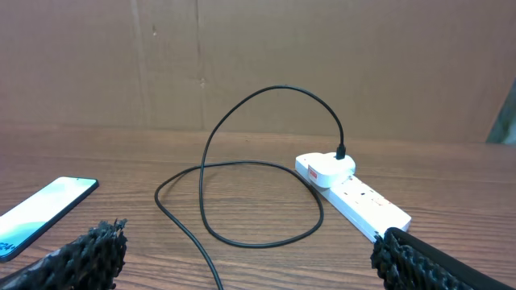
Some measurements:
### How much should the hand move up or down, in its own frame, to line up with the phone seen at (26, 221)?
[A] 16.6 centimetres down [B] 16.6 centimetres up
A

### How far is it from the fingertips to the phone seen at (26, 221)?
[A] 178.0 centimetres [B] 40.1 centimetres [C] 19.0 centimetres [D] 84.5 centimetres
B

